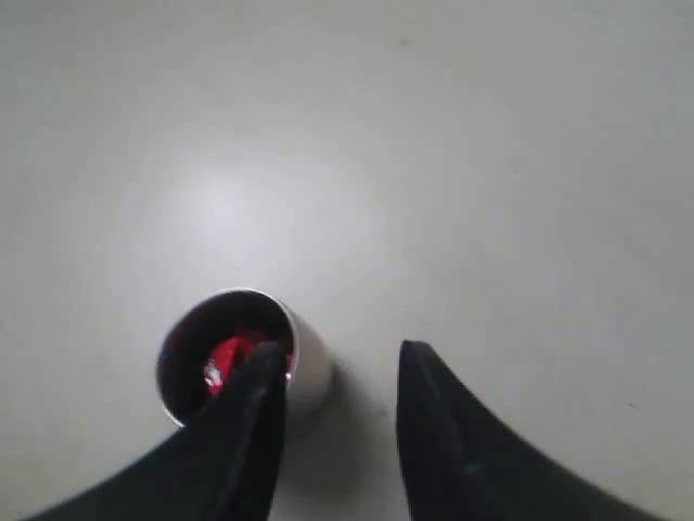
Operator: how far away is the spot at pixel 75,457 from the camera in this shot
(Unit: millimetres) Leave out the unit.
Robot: 310
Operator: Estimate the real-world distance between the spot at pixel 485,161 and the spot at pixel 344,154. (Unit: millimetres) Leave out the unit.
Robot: 94
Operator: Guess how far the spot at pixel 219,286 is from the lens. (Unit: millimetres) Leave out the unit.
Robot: 341
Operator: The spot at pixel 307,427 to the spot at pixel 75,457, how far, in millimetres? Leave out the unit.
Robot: 140
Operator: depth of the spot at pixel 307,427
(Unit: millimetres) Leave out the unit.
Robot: 285
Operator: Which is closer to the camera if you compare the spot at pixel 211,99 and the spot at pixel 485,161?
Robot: spot at pixel 485,161
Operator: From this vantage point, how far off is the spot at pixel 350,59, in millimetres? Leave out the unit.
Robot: 408
